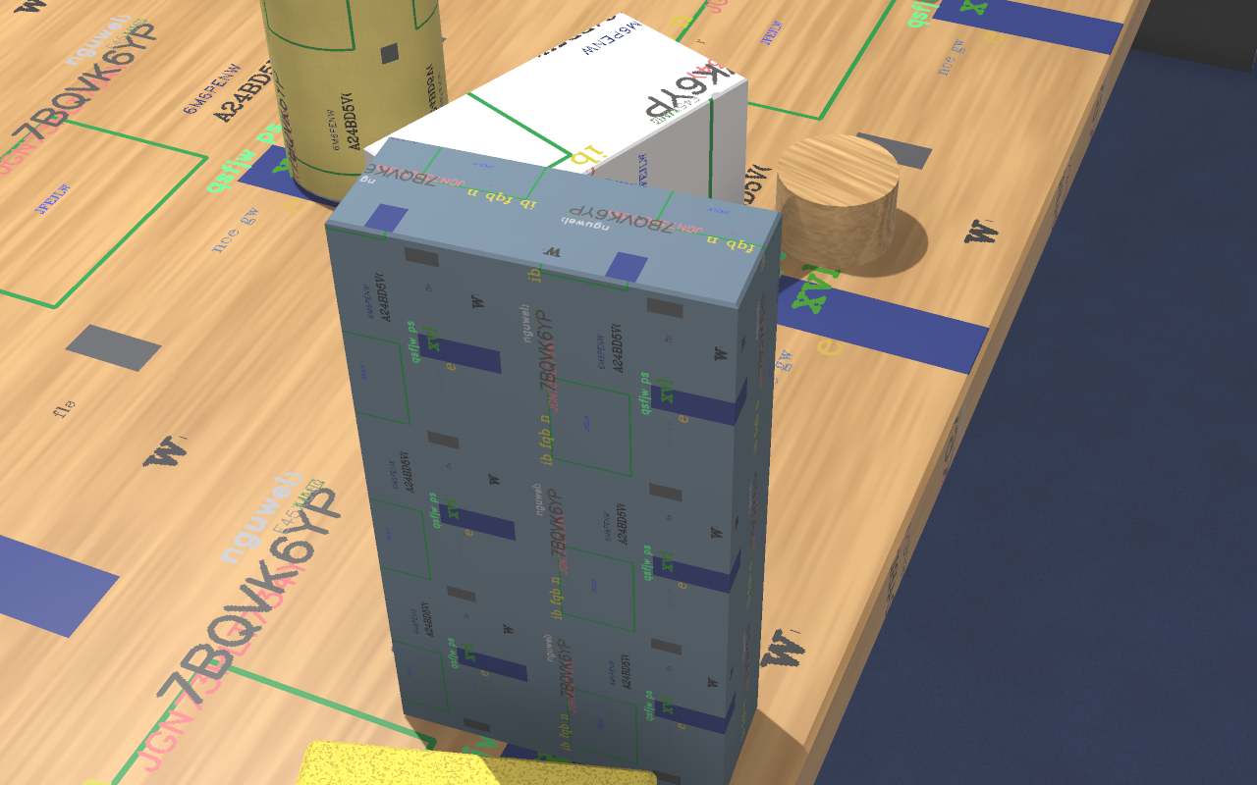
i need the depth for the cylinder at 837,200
It's roughly 67.5 centimetres from the lens.
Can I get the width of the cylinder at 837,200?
Close to 4.4 centimetres.
